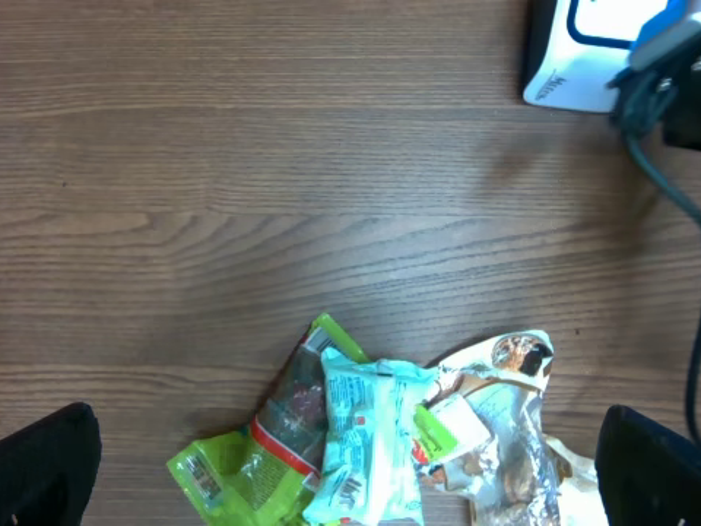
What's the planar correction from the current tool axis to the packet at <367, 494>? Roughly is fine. Go 2 cm to the right and 21 cm down.
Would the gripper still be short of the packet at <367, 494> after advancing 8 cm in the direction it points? yes
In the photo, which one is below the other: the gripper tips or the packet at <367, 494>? The packet at <367, 494> appears below the gripper tips in the photo.
